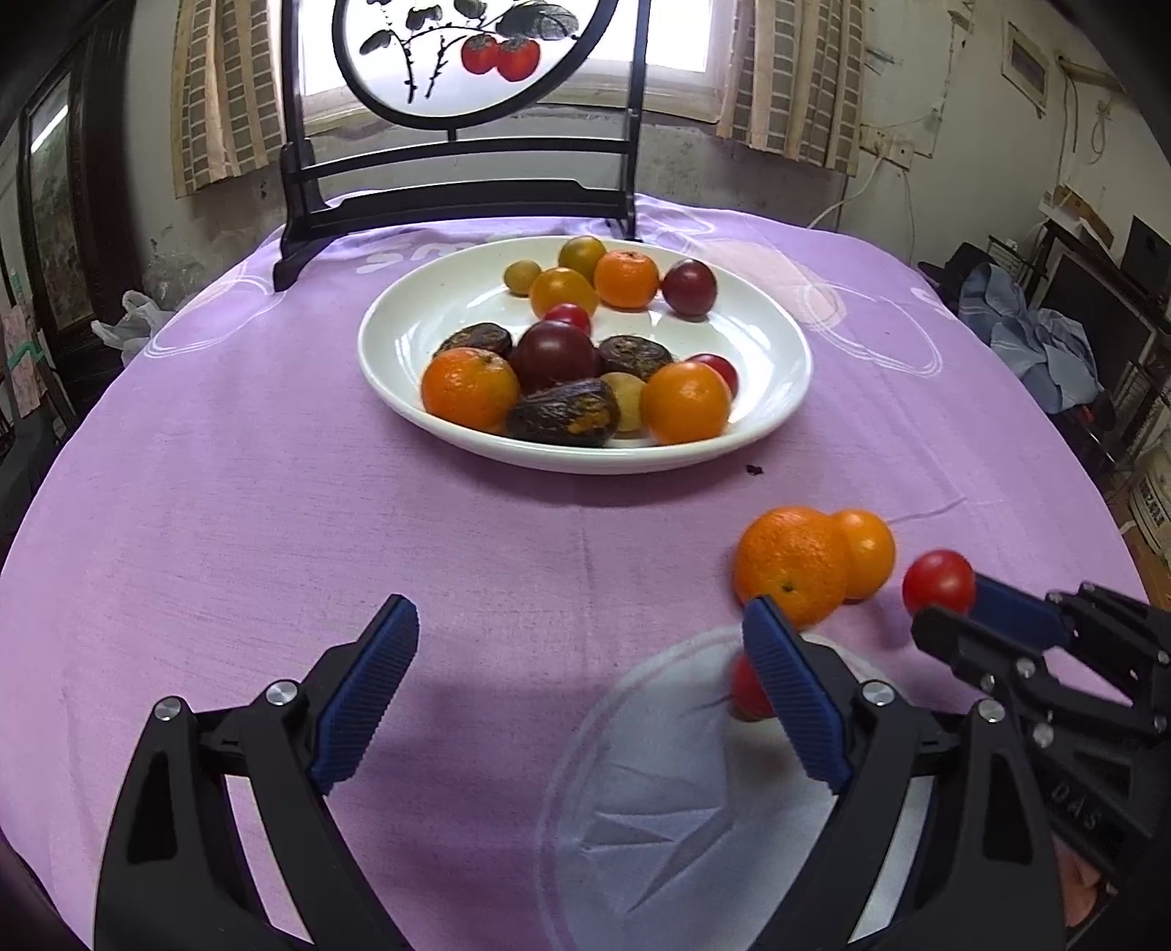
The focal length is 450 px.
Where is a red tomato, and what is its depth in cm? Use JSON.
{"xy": [941, 576], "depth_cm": 11.5}
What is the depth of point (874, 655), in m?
0.141
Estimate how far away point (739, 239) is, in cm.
40.8
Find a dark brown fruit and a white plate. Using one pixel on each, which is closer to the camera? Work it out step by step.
Dark brown fruit: pixel (571, 414), depth ≈ 15.3 cm
White plate: pixel (457, 292), depth ≈ 28.5 cm
Depths: 15.3 < 28.5
Closer: dark brown fruit
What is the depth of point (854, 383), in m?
0.262
